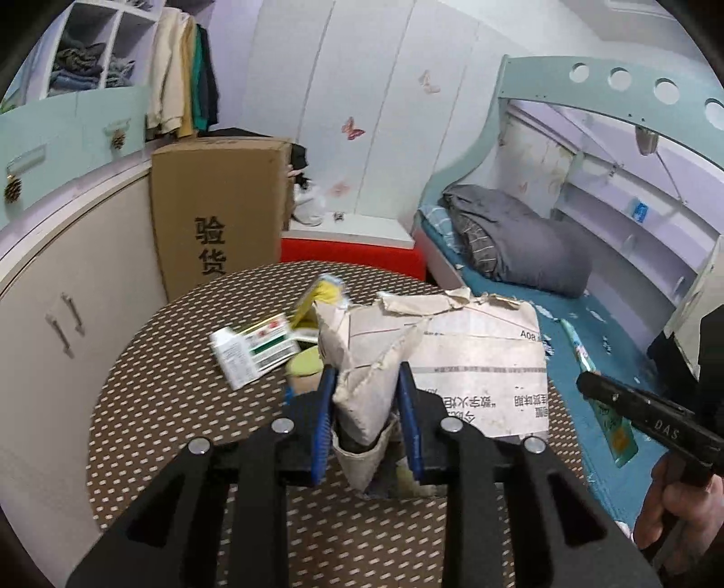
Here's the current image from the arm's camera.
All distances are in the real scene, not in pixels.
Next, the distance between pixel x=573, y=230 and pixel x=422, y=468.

It comes to 1811 millimeters.

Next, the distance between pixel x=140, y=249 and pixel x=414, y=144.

It comes to 1415 millimeters.

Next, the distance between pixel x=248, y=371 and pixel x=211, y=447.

It comes to 198 millimeters.

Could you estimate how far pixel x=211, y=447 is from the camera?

62 millimeters from the camera.

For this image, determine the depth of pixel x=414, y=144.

Looks like 1365 millimeters.

